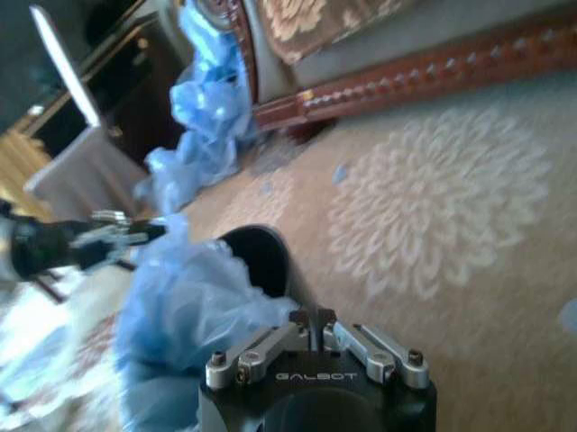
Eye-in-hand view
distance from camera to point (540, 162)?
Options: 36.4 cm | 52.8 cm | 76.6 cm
52.8 cm
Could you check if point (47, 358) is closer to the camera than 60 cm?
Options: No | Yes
No
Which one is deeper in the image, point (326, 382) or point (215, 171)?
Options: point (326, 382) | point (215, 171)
point (215, 171)
